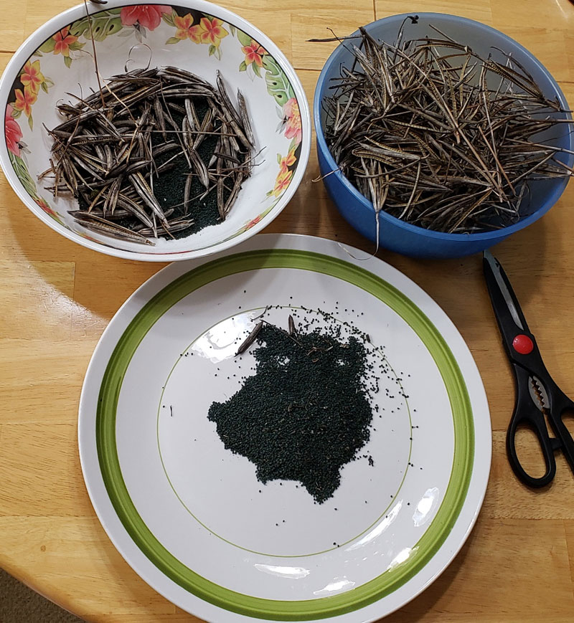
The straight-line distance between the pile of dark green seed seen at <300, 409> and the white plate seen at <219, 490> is 8.1cm.
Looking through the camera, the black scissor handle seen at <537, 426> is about 62.2cm away.
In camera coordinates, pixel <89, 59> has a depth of 61.7cm.
